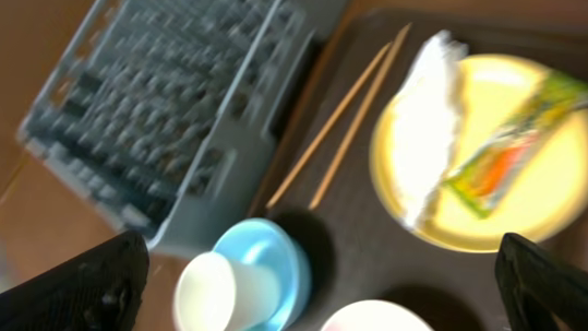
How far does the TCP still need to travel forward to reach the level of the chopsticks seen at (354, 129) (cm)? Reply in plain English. In the gripper's forward direction, the gap from the tips to the chopsticks seen at (354, 129) measures 29.9 centimetres.
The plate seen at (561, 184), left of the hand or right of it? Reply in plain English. Compared with the jaws, the plate seen at (561, 184) is off to the right.
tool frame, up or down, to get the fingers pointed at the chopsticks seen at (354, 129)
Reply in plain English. In the end effector's frame, pointing straight at the chopsticks seen at (354, 129) requires the gripper to move down.
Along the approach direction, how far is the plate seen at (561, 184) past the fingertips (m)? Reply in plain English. Along where the gripper points, the separation between its tips and the plate seen at (561, 184) is 0.173 metres.
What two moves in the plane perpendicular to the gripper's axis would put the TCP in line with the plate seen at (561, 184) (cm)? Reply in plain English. Aligning the claw with the plate seen at (561, 184) in the end effector's frame takes 19.8 centimetres to the right and 8.6 centimetres down.
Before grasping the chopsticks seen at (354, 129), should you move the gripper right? yes
